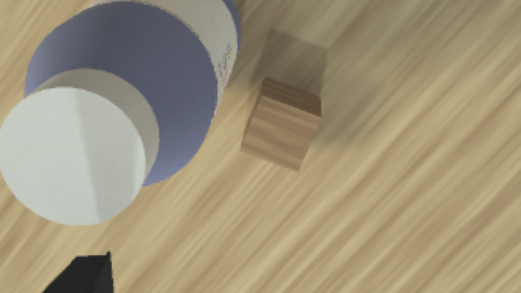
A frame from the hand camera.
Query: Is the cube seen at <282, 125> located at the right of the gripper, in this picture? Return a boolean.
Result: False
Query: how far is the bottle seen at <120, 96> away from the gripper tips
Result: 6.2 centimeters
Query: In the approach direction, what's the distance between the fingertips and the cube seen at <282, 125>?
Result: 10.0 centimeters
